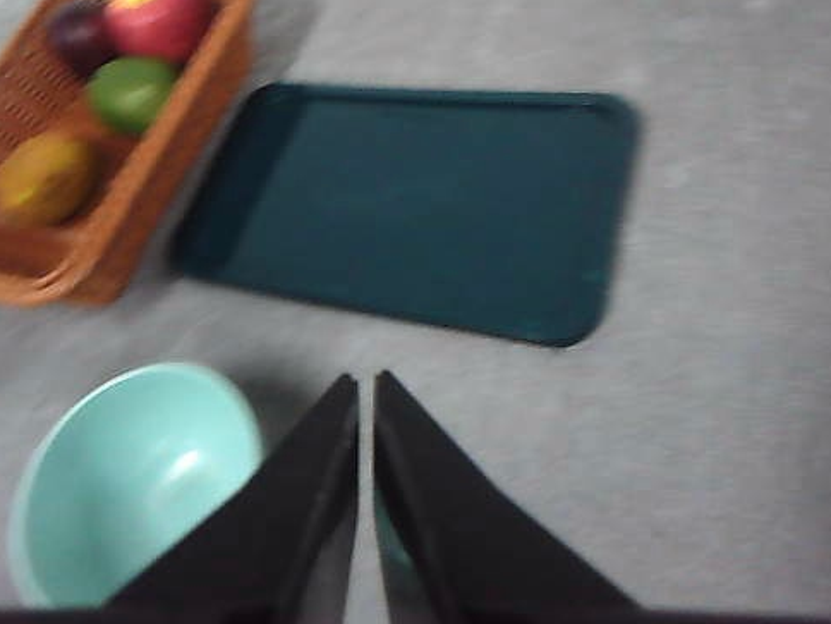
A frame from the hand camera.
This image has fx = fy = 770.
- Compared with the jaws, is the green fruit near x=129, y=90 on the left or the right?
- Left.
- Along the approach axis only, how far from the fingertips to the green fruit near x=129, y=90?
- 40 cm.
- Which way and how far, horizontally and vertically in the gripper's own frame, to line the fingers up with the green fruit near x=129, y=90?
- Left by 15 cm, down by 4 cm.
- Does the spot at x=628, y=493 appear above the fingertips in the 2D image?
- No.
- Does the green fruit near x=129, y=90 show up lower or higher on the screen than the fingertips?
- Higher.
